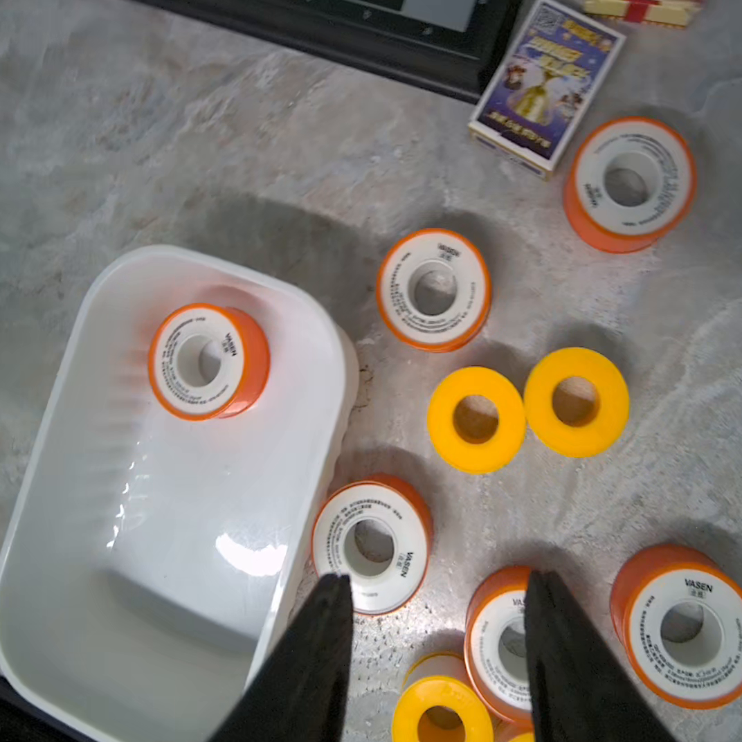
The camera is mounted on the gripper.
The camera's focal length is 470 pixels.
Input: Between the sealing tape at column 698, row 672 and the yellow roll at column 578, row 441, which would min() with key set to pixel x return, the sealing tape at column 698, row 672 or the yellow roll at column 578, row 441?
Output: the yellow roll
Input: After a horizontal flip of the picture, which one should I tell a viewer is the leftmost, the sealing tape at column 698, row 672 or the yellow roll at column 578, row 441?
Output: the sealing tape
